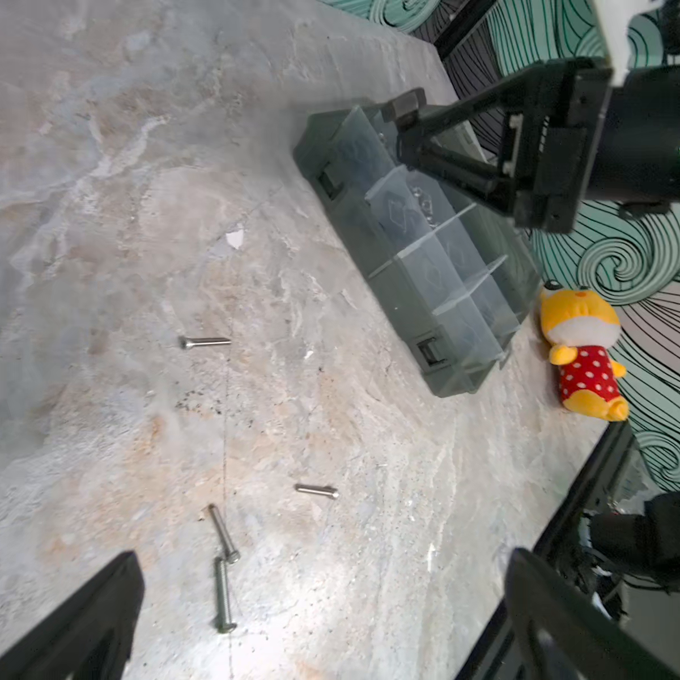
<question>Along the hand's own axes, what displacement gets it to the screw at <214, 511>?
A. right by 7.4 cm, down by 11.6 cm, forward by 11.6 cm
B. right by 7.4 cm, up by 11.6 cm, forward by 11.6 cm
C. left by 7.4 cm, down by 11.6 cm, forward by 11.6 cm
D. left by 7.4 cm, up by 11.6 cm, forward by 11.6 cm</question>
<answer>C</answer>
